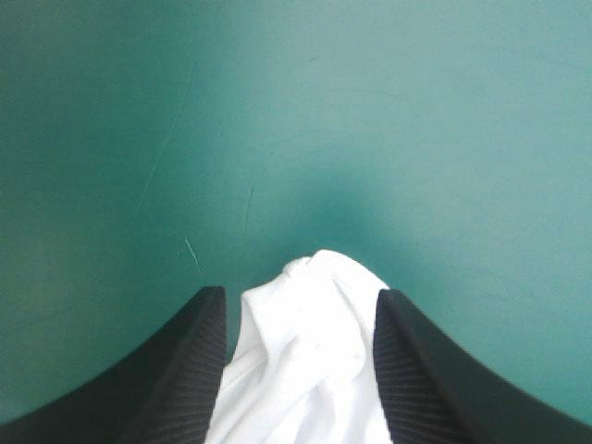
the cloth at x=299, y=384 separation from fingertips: 6.4 centimeters
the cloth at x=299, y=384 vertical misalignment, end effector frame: 5.4 centimeters down
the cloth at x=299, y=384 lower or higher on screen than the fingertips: lower
